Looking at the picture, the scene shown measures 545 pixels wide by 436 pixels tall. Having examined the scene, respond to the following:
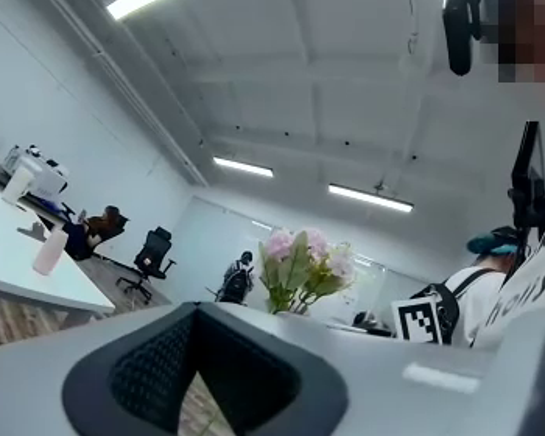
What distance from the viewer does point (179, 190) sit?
5.34m

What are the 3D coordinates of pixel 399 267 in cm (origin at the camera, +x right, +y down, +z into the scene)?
(229.5, 88.9, 429.1)

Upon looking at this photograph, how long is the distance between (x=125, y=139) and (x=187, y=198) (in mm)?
2340

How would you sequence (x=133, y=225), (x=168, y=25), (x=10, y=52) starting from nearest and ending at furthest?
(x=10, y=52), (x=168, y=25), (x=133, y=225)

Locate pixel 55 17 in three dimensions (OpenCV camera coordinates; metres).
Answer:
(-2.907, -2.926, 1.688)

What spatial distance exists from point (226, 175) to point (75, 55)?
420.5 cm

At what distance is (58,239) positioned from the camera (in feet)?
1.45

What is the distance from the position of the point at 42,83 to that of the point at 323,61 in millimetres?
3971

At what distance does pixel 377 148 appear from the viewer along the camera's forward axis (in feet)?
12.62

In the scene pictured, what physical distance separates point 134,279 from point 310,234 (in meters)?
4.73

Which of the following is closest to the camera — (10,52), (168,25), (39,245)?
(39,245)

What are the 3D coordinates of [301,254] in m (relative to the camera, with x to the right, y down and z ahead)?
(0.036, 0.045, 0.298)

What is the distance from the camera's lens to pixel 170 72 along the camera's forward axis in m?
3.58

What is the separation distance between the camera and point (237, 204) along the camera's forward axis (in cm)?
535.9

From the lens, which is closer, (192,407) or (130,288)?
(192,407)

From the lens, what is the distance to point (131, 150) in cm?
378.8

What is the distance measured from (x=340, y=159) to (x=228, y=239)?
2710mm

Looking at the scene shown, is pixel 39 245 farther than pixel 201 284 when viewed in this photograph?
No

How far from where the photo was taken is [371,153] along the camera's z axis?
3920 mm

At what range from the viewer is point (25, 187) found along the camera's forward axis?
700 millimetres

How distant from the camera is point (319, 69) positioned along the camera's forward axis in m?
2.78

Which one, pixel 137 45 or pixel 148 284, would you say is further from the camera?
pixel 148 284

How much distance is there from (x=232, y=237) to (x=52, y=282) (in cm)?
460.4
